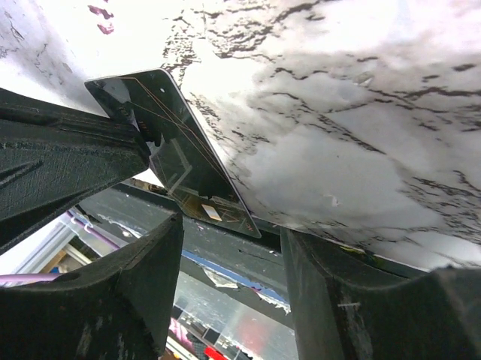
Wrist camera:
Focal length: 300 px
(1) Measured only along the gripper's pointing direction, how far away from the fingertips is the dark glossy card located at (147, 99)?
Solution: roughly 0.7 centimetres
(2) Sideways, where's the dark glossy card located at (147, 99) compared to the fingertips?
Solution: left: 2.7 centimetres
